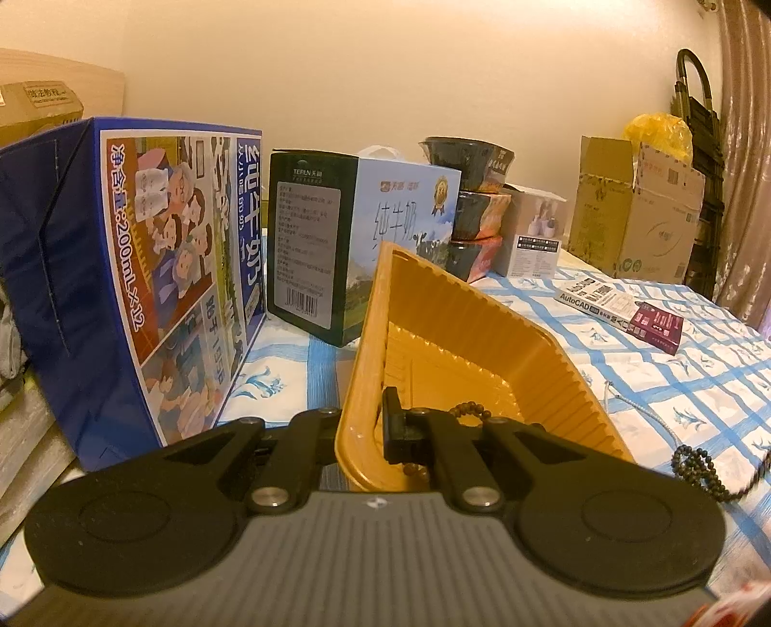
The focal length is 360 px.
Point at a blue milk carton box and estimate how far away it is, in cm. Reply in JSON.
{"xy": [333, 205], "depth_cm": 33.9}
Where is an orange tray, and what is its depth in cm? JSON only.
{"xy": [440, 340], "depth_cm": 34.2}
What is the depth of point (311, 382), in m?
0.323
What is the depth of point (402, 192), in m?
0.392
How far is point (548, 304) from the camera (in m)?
0.579
